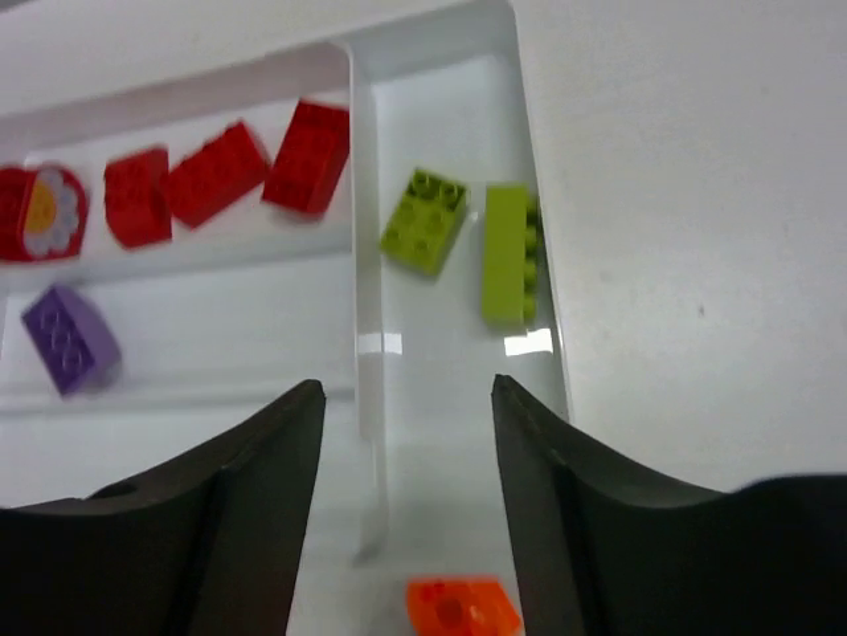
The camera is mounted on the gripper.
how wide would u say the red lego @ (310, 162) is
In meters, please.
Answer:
About 0.035 meters.
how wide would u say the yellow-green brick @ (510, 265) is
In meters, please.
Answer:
About 0.024 meters.
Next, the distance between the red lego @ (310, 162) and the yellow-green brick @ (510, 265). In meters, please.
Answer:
Straight line: 0.125 meters.
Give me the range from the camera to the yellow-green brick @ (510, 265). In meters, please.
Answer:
Estimated at 0.238 meters.
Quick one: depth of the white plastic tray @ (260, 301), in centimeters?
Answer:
That's 29.7 centimeters.
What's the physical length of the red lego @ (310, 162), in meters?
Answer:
Probably 0.059 meters.
